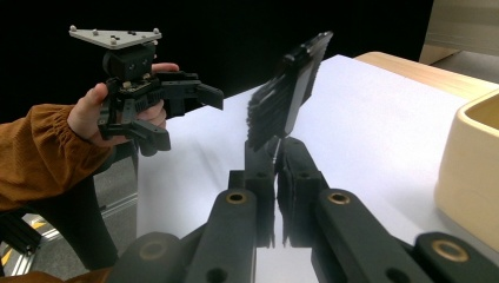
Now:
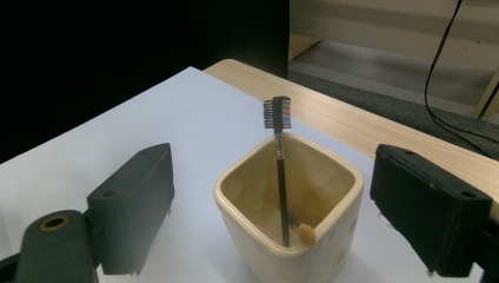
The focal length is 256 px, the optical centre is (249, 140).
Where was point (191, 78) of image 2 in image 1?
[342, 63]
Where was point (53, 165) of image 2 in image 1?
[227, 118]
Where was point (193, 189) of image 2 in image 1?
[364, 148]
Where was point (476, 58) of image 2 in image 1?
out of view
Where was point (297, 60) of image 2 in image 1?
hidden
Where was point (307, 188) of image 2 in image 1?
out of view
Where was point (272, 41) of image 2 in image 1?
[402, 47]
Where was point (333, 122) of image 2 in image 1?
out of view
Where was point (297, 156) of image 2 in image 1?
out of view
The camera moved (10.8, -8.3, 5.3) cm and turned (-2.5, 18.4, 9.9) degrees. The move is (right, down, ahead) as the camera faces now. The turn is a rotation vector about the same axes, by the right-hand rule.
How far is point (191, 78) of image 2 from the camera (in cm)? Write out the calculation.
Match in image 1: (342, 63)
Lens distortion: small
With the camera's turn undone = (342, 63) rotated by (2.5, -18.4, -9.9) degrees = (242, 48)
Parallax in x = 242 - 191 = 51 px
Pixels from centre = 242 - 249 = -7 px
Depth = (focal length × move right - pixels from centre × move ahead) / parallax = (256 × 10.8 - (-7) × 5.3) / 51 = (2764.8 - (-37.1)) / 51 = 2801.9 / 51 = 54.9 cm
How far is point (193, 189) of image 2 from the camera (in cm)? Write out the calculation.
Match in image 1: (364, 148)
Lens distortion: small
With the camera's turn undone = (364, 148) rotated by (2.5, -18.4, -9.9) degrees = (274, 125)
Parallax in x = 274 - 193 = 81 px
Pixels from centre = 274 - 249 = 25 px
Depth = (focal length × move right - pixels from centre × move ahead) / parallax = (256 × 10.8 - 25 × 5.3) / 81 = (2764.8 - 132.5) / 81 = 2632.3 / 81 = 32.5 cm
